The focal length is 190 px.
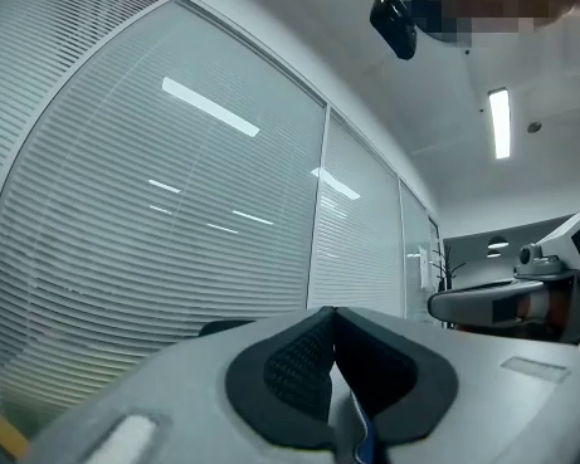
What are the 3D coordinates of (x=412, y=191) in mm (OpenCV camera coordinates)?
(1437, -473, 1922)

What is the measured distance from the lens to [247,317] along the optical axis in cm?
64.7

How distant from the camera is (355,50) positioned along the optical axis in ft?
4.882

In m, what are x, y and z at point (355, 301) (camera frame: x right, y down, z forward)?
(0.351, 0.391, 0.983)

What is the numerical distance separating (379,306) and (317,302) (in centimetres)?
58.0

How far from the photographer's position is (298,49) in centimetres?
98.2

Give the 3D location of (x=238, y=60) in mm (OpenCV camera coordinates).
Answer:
(-287, -808, 722)

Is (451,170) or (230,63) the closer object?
(230,63)

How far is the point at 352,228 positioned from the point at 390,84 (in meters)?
2.070

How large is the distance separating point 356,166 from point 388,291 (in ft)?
3.044

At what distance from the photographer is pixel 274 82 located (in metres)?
0.852

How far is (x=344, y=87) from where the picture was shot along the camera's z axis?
1.287 m

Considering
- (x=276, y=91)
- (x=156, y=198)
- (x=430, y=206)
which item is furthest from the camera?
(x=430, y=206)

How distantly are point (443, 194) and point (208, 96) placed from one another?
3.944 metres

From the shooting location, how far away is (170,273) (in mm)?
529

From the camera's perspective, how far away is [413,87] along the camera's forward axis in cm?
163.1

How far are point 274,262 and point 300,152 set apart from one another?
1.777 ft

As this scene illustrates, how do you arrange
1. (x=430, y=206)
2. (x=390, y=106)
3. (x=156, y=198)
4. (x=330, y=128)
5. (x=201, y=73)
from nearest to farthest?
(x=156, y=198)
(x=201, y=73)
(x=330, y=128)
(x=390, y=106)
(x=430, y=206)

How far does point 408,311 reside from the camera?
140.3 cm

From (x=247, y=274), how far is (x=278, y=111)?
2.519 ft

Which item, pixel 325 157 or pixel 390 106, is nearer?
pixel 325 157

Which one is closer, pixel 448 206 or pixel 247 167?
pixel 247 167

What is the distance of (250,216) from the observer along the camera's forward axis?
71.0 cm
